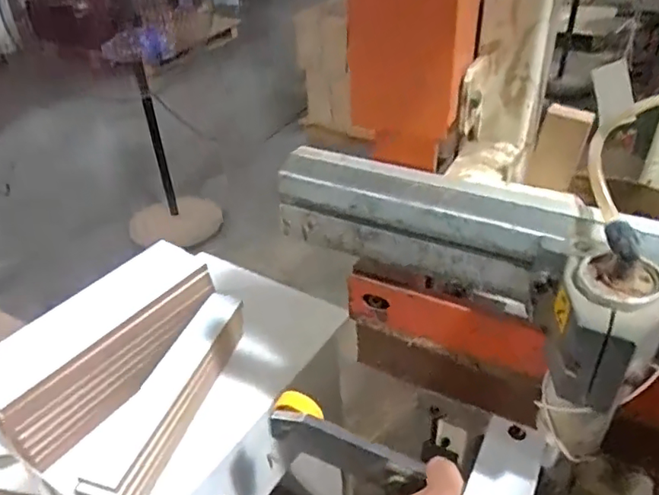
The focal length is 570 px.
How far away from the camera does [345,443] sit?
1.700 ft

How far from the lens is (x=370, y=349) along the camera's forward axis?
516 millimetres

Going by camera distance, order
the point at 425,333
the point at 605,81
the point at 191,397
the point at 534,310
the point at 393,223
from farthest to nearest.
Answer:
the point at 605,81 > the point at 191,397 > the point at 425,333 > the point at 393,223 > the point at 534,310

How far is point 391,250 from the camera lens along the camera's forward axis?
1.435 ft

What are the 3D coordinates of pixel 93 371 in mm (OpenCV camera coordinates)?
(-278, 146, 674)

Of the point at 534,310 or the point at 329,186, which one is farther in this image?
the point at 329,186

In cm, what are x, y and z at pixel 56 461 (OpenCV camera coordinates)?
(-31.2, 24.5, 65.6)

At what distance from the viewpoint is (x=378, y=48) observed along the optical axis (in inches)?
14.44

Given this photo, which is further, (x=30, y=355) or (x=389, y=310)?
(x=30, y=355)

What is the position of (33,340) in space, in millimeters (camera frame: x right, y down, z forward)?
(-359, 113, 694)

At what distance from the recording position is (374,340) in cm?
50.7

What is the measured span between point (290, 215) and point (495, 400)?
8.83 inches

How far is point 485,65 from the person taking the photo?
401 millimetres

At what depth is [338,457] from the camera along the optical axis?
530 millimetres

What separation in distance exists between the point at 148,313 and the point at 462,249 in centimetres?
44.2

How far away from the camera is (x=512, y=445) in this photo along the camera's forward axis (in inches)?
17.68

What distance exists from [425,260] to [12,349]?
0.528 m

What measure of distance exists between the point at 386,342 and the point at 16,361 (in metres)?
0.468

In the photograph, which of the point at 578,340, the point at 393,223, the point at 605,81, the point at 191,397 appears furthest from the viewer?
the point at 605,81

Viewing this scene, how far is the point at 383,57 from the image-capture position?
380 mm

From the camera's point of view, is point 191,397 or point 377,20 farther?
point 191,397

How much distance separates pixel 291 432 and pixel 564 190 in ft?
1.070

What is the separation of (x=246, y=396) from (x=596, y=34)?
8.110ft
